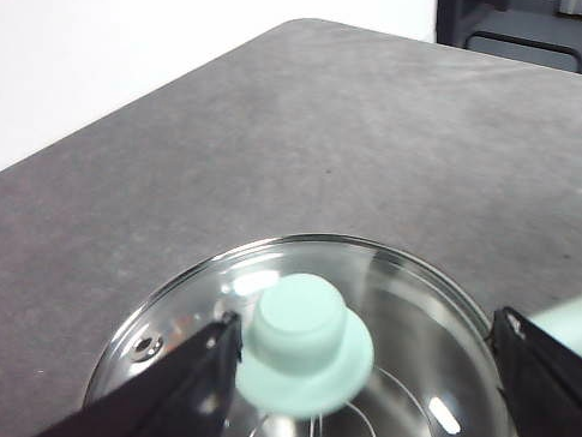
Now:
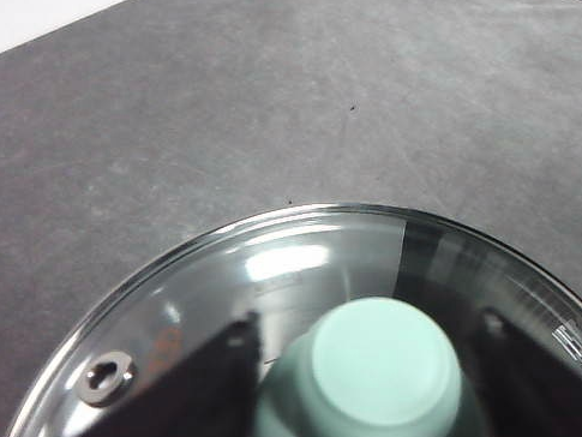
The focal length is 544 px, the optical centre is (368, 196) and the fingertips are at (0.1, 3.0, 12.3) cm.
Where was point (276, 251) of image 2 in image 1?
[254, 273]
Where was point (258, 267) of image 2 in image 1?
[242, 285]
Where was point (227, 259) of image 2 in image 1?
[220, 279]
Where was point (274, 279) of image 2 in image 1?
[254, 293]
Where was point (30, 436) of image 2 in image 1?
[105, 385]
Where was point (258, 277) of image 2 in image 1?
[243, 293]
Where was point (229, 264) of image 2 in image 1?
[222, 283]
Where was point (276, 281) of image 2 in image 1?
[257, 292]
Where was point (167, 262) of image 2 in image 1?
[178, 281]
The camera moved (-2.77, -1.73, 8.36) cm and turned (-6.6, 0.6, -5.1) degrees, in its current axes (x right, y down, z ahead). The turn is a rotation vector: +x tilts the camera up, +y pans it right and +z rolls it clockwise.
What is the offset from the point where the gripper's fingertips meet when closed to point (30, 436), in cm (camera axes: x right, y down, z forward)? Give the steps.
In image 1: (105, 385)
Lens distortion: small
Corrected for the turn = (105, 385) rotated by (6.6, -0.6, 5.1) degrees = (93, 295)
Shift in y = 295 - 436 = -141 px
Pixels from centre = 295 - 196 = 99 px
Depth = (focal length · move down - pixels from centre · move ahead) / shift = (544 · (-1.73) - 99 · 8.36) / (-141) = (-941.12 - 827.64) / (-141) = -1768.76 / (-141) = 12.5 cm
Right of the camera = (x - centre x) · depth / focal length = (30 - 368) · 12.5 / 544 = -7.8 cm
Down from the camera = (y - centre y) · depth / focal length = (436 - 196) · 12.5 / 544 = 5.5 cm
Offset = (right, down, depth) - fingertips = (-7.8, 5.5, 12.5) - (0.1, 3.0, 12.3) = (-7.9, 2.5, 0.2) cm
Between the fingers? no
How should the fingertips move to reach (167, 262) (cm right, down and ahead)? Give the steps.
In image 1: (178, 281)
Lens distortion: small
Corrected for the turn = (178, 281) rotated by (6.6, -0.6, 5.1) degrees = (169, 201)
Shift in y = 201 - 262 = -61 px
Pixels from centre = 201 - 196 = 5 px
Depth = (focal length · move down - pixels from centre · move ahead) / shift = (544 · (-1.73) - 5 · 8.36) / (-61) = (-941.12 - 41.8) / (-61) = -982.92 / (-61) = 16.1 cm
Right of the camera = (x - centre x) · depth / focal length = (167 - 368) · 16.1 / 544 = -5.9 cm
Down from the camera = (y - centre y) · depth / focal length = (262 - 196) · 16.1 / 544 = 2.0 cm
Offset = (right, down, depth) - fingertips = (-5.9, 2.0, 16.1) - (0.1, 3.0, 12.3) = (-6.0, -1.0, 3.8) cm
Between the fingers? no
